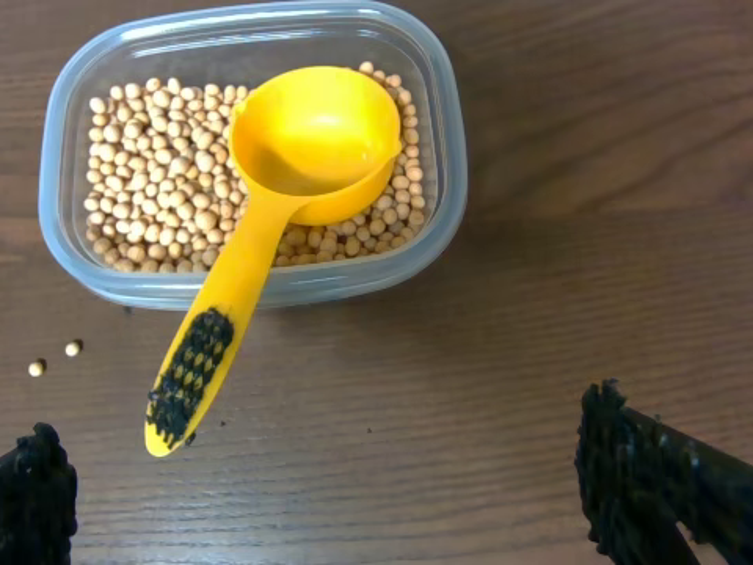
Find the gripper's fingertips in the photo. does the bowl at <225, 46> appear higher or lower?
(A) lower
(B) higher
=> (B) higher
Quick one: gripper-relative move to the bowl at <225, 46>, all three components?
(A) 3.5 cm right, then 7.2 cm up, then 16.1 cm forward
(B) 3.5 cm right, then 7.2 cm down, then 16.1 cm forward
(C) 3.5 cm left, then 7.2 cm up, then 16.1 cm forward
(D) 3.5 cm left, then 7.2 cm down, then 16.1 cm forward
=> (C) 3.5 cm left, then 7.2 cm up, then 16.1 cm forward
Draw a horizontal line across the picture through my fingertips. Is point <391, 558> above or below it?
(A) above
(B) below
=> (B) below
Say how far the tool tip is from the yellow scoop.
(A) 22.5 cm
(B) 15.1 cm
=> (B) 15.1 cm
